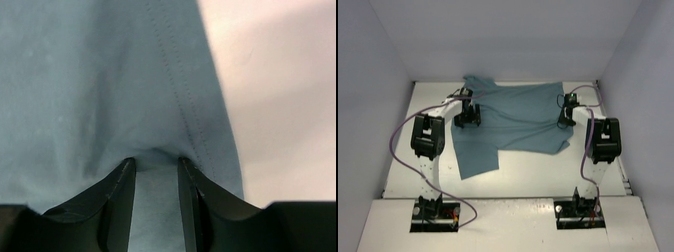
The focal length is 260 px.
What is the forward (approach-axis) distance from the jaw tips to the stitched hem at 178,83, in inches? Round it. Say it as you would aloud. One inch.
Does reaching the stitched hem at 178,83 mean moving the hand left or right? Right.
